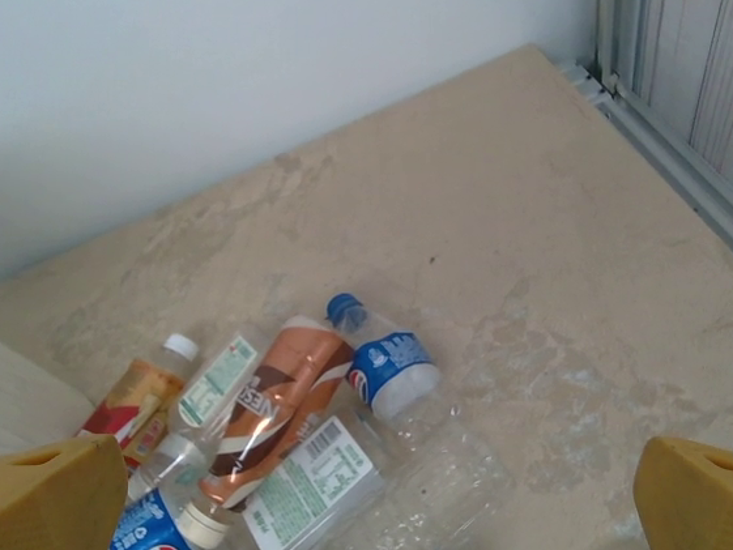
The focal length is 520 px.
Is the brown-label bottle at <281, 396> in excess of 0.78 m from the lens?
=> No
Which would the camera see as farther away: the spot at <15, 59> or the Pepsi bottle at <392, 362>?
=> Of the two, the spot at <15, 59> and the Pepsi bottle at <392, 362>, the farther is the spot at <15, 59>.
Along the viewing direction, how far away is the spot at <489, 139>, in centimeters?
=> In this image, the depth of the spot at <489, 139> is roughly 55.0 cm.
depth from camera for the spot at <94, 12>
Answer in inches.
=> The spot at <94, 12> appears at a camera distance of 19.5 in.
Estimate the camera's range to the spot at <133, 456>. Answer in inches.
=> The estimated depth of the spot at <133, 456> from the camera is 16.6 in.
